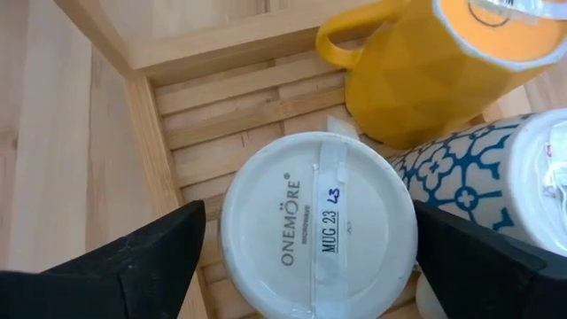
### When a scanner sweeps this picture from top to bottom, does it reach the blue-patterned mug located at (478, 168) later than the yellow mug located at (425, 62)?
Yes.

### Should the operator aim the camera further right or left to push the blue-patterned mug located at (478, 168) out of the frame sooner?
Left.

### With y pointing up, when moving the mouse from the blue-patterned mug located at (478, 168) to the yellow mug located at (425, 62), is the vertical offset positive or negative?
Positive.

